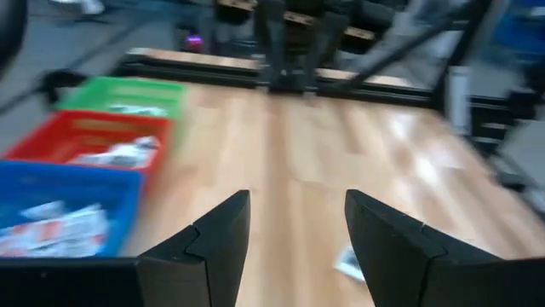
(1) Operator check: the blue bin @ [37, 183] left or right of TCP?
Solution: Left.
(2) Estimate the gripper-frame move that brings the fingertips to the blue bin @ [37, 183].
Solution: Left: 27.1 cm / down: 7.5 cm / forward: 17.3 cm.
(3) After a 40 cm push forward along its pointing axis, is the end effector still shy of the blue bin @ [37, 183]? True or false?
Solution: False.
